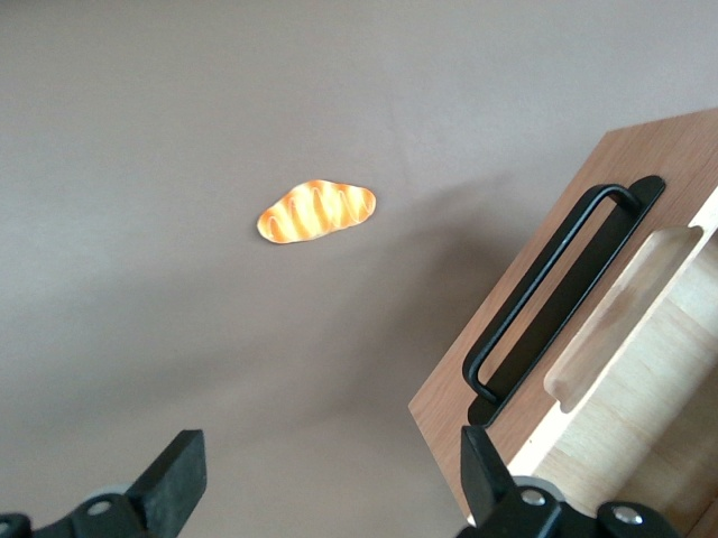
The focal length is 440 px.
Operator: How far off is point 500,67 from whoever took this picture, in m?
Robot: 0.510 m
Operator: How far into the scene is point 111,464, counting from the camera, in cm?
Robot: 52.4 cm
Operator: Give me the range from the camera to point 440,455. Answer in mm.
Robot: 317 mm
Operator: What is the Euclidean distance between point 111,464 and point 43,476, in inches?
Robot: 3.0 in
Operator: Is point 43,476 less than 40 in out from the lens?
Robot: yes
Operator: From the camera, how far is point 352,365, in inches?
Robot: 21.7 in
